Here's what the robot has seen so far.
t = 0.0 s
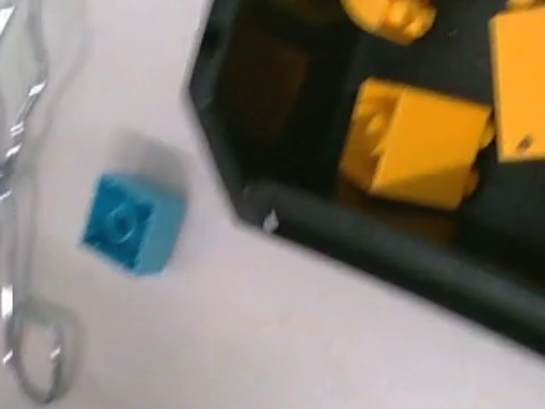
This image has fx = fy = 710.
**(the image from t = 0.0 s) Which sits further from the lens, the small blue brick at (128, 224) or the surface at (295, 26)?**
The small blue brick at (128, 224)

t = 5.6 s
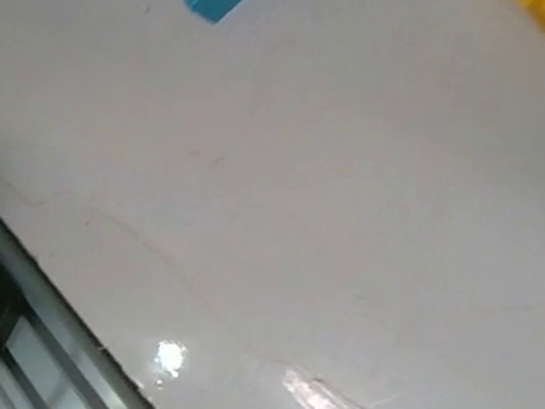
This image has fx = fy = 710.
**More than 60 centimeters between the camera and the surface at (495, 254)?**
No

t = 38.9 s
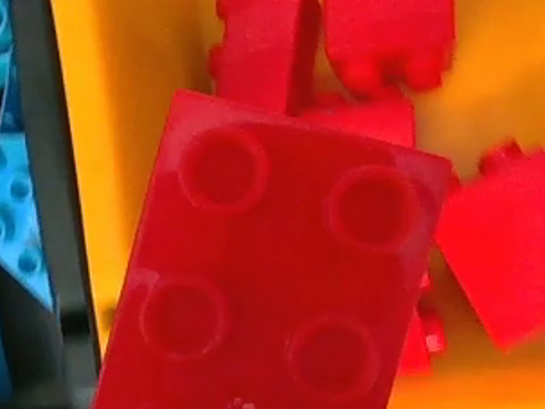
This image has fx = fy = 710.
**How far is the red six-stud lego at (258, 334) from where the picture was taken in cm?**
Approx. 7.7 centimeters

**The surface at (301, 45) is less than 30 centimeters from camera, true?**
Yes

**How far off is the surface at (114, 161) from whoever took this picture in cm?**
Approx. 14.8 centimeters

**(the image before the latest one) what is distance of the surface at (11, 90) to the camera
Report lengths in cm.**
Approx. 43.1 centimeters

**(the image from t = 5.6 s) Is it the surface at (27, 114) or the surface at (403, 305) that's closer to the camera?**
The surface at (403, 305)

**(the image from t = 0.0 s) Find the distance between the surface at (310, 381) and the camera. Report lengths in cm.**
Approx. 26.3 centimeters

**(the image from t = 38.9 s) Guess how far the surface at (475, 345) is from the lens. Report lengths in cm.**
Approx. 19.0 centimeters

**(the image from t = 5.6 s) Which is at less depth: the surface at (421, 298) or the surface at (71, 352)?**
The surface at (421, 298)

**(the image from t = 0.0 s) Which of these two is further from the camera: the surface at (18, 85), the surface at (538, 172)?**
The surface at (18, 85)

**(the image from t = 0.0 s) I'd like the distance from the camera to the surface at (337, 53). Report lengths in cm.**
Approx. 23.7 centimeters

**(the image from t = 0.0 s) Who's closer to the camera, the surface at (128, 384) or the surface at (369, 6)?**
The surface at (369, 6)

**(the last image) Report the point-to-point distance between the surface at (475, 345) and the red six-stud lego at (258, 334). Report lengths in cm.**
Approx. 12.8 centimeters

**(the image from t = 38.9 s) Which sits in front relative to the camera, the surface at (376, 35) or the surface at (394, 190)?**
The surface at (394, 190)

